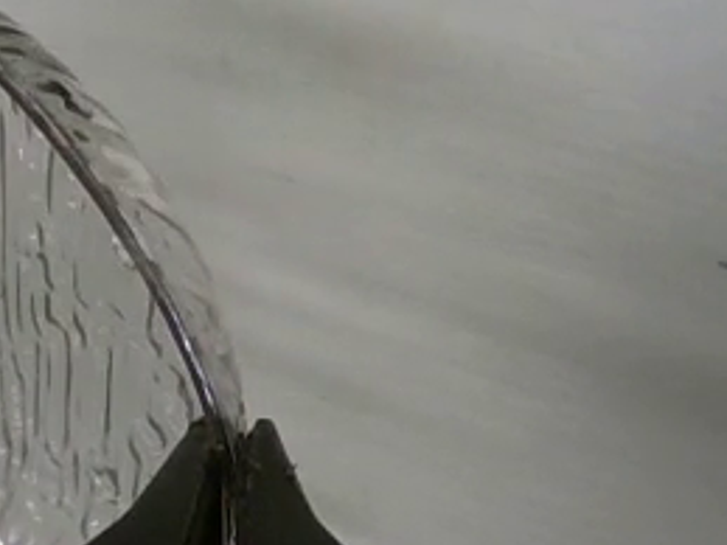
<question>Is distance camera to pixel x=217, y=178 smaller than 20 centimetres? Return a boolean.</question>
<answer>False</answer>
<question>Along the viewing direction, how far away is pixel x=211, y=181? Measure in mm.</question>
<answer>The estimated depth of pixel x=211, y=181 from the camera is 285 millimetres.</answer>
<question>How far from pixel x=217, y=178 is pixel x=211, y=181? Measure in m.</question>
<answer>Measured point to point, pixel x=211, y=181 and pixel x=217, y=178 are 0.002 metres apart.</answer>
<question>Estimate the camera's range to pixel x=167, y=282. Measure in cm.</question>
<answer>Pixel x=167, y=282 has a depth from the camera of 15.9 centimetres.</answer>
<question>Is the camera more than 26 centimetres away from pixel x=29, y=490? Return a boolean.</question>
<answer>False</answer>
